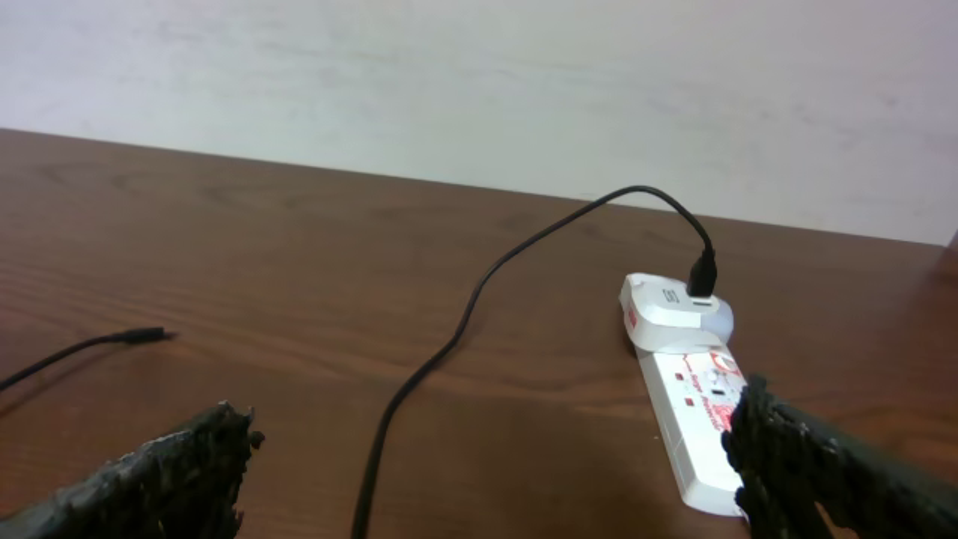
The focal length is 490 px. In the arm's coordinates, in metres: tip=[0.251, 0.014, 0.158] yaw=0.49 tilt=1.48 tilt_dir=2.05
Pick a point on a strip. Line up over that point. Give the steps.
Strip: pixel (692, 403)
Going straight down, the gripper lands: below the picture
Gap right in the picture ≈ 0.145 m
Gap up in the picture ≈ 0.153 m
Picture right, in the arm's axes = (cos(yaw), sin(yaw)) = (cos(0.49), sin(0.49)) = (0.882, 0.471)
Picture up, in the arm's axes = (-sin(yaw), cos(yaw)) = (-0.471, 0.882)
Move = gap right × picture right + gap up × picture up = 0.145 × (0.882, 0.471) + 0.153 × (-0.471, 0.882) = (0.056, 0.203) m
Goal = tip + move = (0.251, 0.014) + (0.056, 0.203) = (0.307, 0.217) m
Length of the move = √(0.056² + 0.203²) = 0.211 m
Already lined up (within 0.02 m)? 0.211 ≥ 0.02, so no
